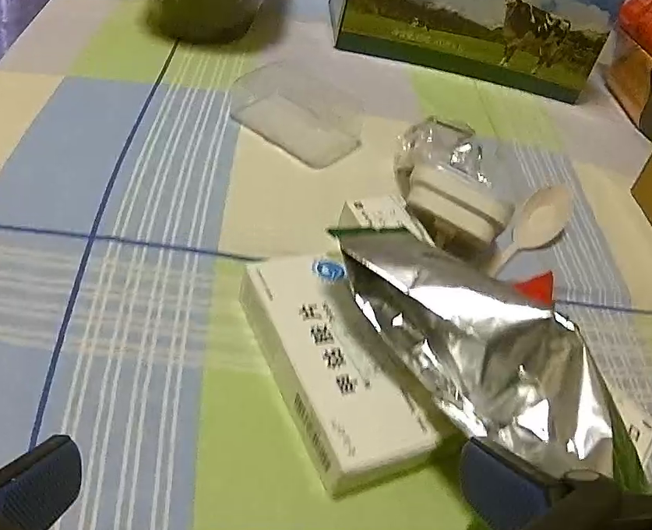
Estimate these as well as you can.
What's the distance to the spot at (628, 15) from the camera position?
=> approximately 22.5 in
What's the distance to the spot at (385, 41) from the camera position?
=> approximately 20.3 in
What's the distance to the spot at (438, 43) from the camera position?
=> approximately 20.5 in
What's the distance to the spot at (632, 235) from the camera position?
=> approximately 17.2 in
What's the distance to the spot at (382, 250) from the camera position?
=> approximately 10.2 in
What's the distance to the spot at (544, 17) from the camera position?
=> approximately 19.7 in
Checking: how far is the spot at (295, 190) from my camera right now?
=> approximately 14.5 in
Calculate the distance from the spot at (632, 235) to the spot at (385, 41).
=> approximately 10.9 in
